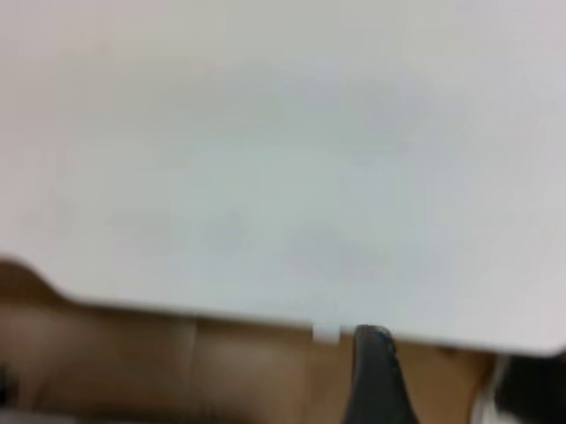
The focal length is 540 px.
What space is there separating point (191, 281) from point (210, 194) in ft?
0.239

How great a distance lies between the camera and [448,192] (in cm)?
44.9

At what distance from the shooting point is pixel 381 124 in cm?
45.9

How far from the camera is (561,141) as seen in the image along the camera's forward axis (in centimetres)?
45.8

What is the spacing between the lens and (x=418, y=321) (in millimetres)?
430

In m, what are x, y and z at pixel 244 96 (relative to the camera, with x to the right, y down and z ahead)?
(-0.029, -0.103, 0.461)

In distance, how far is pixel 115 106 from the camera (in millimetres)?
459

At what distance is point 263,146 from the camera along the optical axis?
45.5cm

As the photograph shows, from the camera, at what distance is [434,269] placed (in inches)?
17.23

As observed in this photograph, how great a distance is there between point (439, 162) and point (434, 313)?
0.412ft

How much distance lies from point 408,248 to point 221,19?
253 mm

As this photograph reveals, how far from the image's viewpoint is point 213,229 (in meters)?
0.442

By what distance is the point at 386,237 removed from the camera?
44.2 cm

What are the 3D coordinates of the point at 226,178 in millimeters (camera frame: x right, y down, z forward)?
(-43, -32, 450)

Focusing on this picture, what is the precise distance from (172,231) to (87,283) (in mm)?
79

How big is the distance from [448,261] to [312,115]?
0.166 meters

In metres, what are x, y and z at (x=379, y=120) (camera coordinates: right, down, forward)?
(0.087, -0.082, 0.459)

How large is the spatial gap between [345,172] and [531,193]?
15.5 centimetres
